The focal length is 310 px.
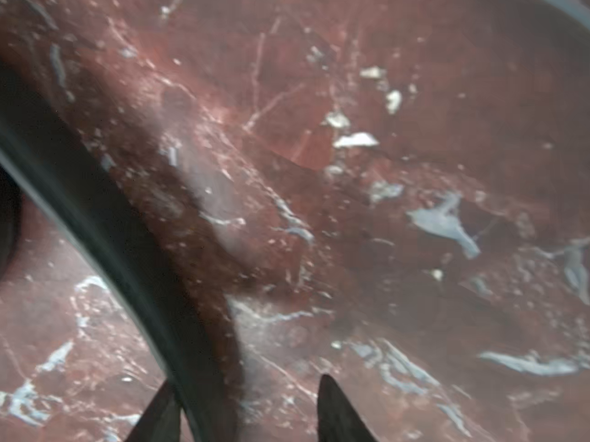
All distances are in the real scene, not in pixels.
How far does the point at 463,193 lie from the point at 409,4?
0.177ft

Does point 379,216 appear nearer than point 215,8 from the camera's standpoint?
No

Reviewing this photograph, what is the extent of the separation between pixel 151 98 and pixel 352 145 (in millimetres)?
64

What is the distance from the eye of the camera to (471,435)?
13.6 centimetres

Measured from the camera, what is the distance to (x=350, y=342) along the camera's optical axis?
121 mm

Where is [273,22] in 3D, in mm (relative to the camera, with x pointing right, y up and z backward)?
(-7, 53, -88)

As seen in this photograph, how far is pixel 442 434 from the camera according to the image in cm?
13.5

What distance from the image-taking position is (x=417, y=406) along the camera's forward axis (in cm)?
13.1

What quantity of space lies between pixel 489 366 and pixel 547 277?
3.6cm

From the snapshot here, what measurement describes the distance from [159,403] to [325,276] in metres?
0.06

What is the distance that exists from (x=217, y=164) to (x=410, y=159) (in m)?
0.06

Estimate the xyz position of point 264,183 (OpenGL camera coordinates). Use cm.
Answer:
(-1.1, 1.2, -10.1)

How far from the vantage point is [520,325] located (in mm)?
121

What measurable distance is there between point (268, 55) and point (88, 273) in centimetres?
9.7

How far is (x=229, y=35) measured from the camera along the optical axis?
0.09 m

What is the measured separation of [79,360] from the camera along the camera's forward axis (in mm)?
118

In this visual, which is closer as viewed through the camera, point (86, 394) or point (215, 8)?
point (215, 8)

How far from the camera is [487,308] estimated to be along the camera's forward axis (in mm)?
119

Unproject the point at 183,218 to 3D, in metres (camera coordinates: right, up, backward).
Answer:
(-0.039, 0.001, -0.103)

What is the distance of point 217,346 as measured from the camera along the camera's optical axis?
11.9 centimetres

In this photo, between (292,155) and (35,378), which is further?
(35,378)
